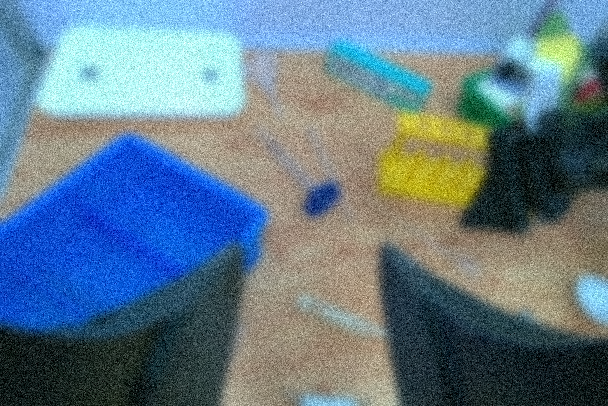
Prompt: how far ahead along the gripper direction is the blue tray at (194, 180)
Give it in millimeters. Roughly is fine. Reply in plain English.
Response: It's 190 mm.

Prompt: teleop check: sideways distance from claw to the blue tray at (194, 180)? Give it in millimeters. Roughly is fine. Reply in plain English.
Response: 129 mm left, more or less.

